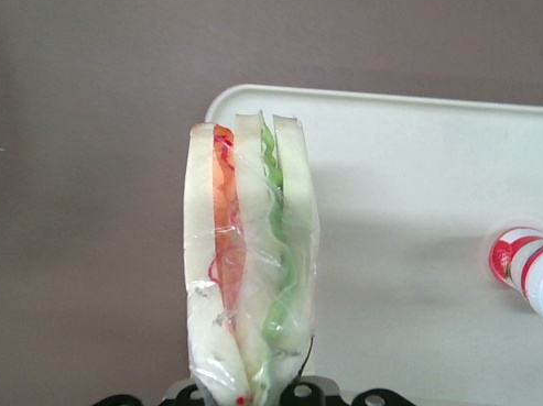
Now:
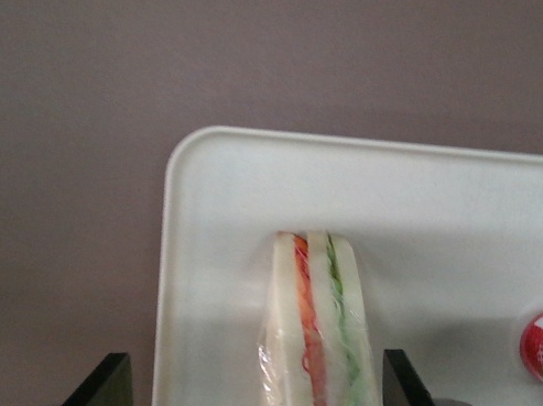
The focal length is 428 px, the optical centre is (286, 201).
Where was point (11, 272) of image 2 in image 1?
[76, 209]
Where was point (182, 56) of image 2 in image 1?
[214, 28]
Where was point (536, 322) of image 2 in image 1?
[501, 238]
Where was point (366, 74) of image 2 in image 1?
[364, 40]
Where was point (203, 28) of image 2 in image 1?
[231, 4]
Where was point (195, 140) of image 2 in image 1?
[227, 96]
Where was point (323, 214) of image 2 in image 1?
[331, 154]
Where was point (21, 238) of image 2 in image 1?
[84, 181]
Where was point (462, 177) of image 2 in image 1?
[442, 123]
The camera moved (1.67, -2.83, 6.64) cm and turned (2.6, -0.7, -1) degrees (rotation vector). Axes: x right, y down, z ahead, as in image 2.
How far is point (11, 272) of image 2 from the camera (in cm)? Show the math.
Same point in image 1: (76, 209)
Lens distortion: small
With the camera's turn undone = (76, 209) rotated by (-2.6, 0.7, 1) degrees = (82, 225)
Shift in x = 82 - 11 = 71 px
Pixels from centre = 82 - 286 = -204 px
Depth = (focal length * move right - pixels from centre * move ahead) / shift = (428 * 1.67 - (-204) * 6.64) / 71 = (714.76 - (-1354.56)) / 71 = 2069.32 / 71 = 29.1 cm
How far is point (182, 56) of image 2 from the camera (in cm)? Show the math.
Same point in image 1: (214, 28)
Lens distortion: small
With the camera's turn undone = (214, 28) rotated by (-2.6, 0.7, 1) degrees = (223, 49)
Shift in x = 223 - 182 = 41 px
Pixels from centre = 223 - 286 = -63 px
Depth = (focal length * move right - pixels from centre * move ahead) / shift = (428 * 1.67 - (-63) * 6.64) / 41 = (714.76 - (-418.32)) / 41 = 1133.08 / 41 = 27.6 cm
